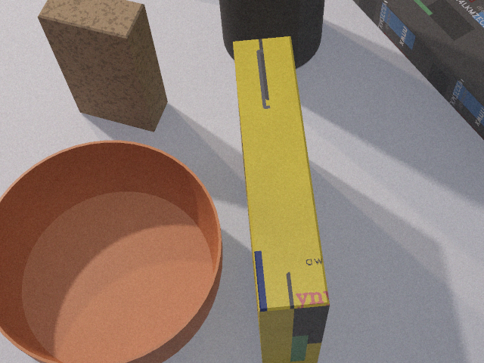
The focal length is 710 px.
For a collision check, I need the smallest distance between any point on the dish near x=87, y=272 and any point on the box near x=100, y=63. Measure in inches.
1.1 in
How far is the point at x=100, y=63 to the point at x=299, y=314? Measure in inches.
6.0 in
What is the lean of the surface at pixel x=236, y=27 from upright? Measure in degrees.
0 degrees
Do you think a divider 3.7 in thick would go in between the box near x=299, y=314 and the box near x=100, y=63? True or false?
false
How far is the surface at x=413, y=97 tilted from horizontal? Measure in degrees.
0 degrees
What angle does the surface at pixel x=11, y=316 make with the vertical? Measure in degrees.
11 degrees
